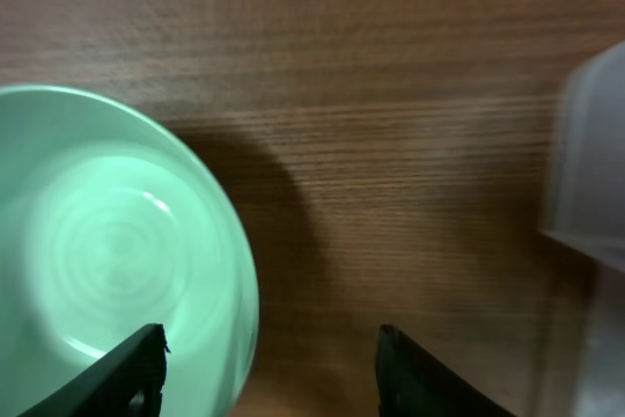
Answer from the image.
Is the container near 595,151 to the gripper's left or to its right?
I'd say right.
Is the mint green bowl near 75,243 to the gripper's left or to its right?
I'd say left.
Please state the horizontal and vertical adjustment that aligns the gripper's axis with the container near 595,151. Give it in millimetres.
It's 116 millimetres right and 32 millimetres up in the gripper's frame.
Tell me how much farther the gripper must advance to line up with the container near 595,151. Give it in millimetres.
I'd say 58 millimetres.
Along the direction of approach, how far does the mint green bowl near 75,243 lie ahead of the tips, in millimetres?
57 millimetres or so.
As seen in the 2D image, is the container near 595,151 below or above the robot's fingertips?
In the 2D image, the container near 595,151 is above the robot's fingertips.
